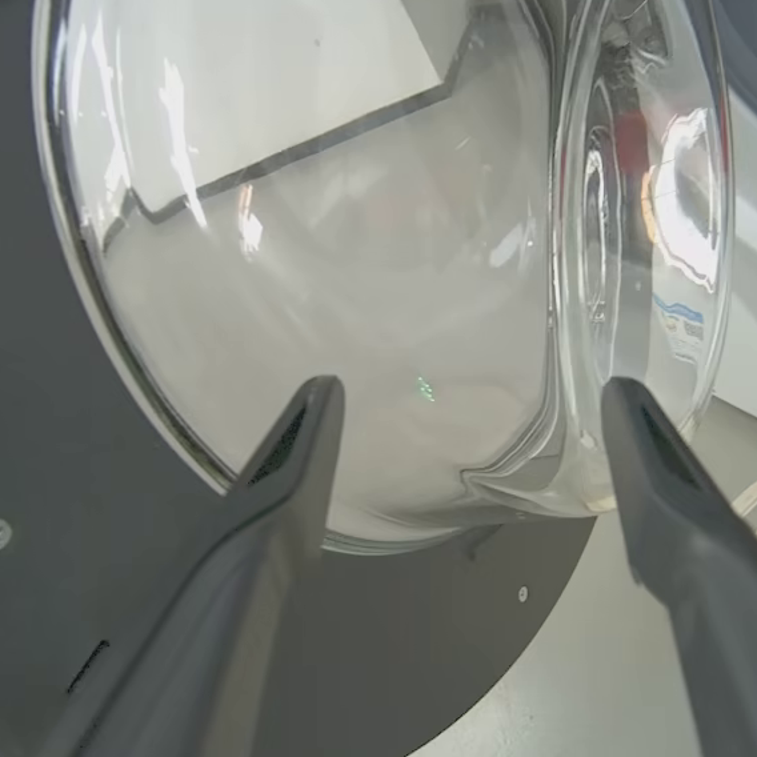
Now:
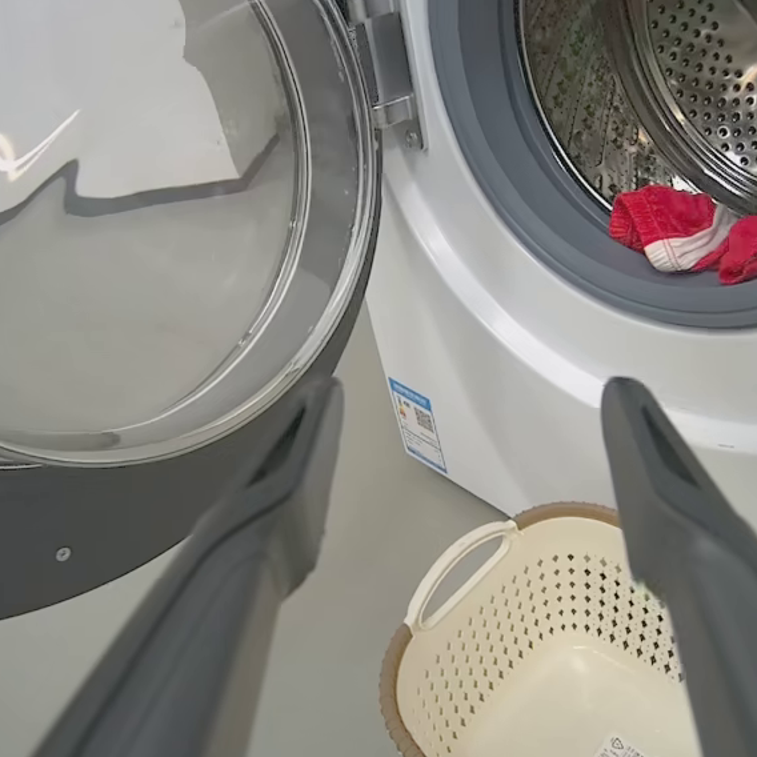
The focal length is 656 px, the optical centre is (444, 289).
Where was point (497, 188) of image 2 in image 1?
[752, 85]
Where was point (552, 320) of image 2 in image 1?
out of view
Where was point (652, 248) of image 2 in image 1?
out of view
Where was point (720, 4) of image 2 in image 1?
out of view
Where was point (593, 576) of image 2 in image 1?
out of view
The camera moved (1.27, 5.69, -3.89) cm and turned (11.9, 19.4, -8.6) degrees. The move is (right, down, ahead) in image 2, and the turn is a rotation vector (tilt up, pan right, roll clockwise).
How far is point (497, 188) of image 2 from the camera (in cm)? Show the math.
Same point in image 1: (752, 85)
Lens distortion: small
Without the rotation = (752, 85) rotated by (-11.9, -19.4, 8.6) degrees = (518, 266)
Parallax in y = 266 - 188 = 78 px
Pixels from centre = 266 - 289 = -23 px
Depth = (focal length * move down - pixels from centre * move ahead) / parallax = (656 * 5.69 - (-23) * (-3.89)) / 78 = (3732.64 - 89.47) / 78 = 3643.17 / 78 = 46.7 cm
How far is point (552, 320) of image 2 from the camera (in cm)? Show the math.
Same point in image 1: out of view, so can't triangulate
Depth ≈ 49.0 cm
